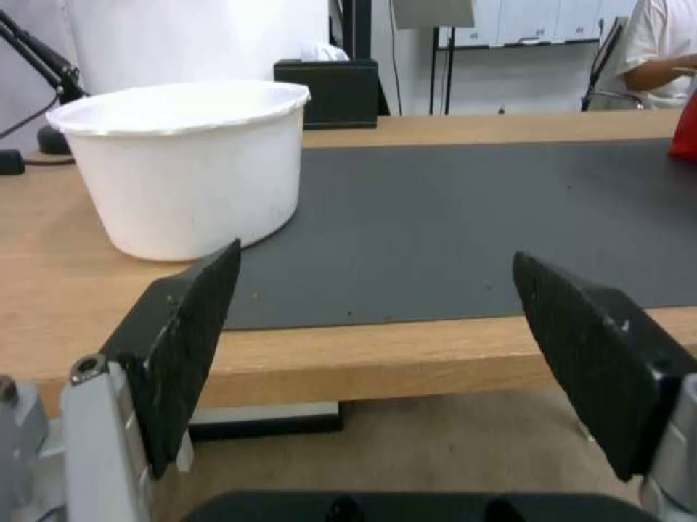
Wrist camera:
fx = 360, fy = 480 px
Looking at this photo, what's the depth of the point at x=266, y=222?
32.3 centimeters

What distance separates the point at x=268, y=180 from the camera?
30.7 centimeters

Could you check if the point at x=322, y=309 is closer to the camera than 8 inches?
no

